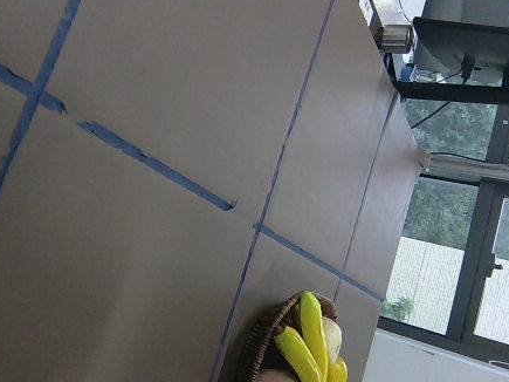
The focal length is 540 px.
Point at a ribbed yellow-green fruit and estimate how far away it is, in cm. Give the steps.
Position in the image: (311, 316)
Opposite edges: (307, 290), (318, 367)
Size in pixels = √((318 − 307)² + (367 − 290)²) = 78 px
True size ≈ 10.3 cm
Depth = focal length × true size / size in pixels = 540 × 10.3 / 78 = 71.3 cm
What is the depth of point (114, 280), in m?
0.481
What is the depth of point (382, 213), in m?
1.211
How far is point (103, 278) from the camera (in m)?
0.469
